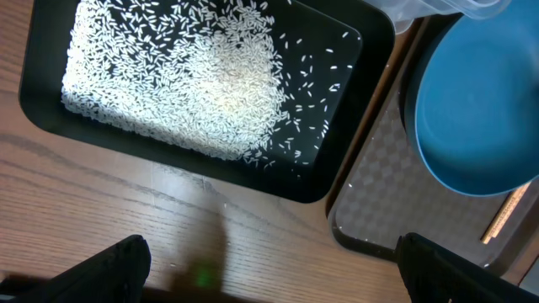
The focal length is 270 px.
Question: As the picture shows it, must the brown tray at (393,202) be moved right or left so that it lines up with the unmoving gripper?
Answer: Left

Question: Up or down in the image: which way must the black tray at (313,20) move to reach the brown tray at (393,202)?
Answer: Down

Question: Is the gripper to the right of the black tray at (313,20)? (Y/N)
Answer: N

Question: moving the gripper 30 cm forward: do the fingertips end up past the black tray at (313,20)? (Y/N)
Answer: Y

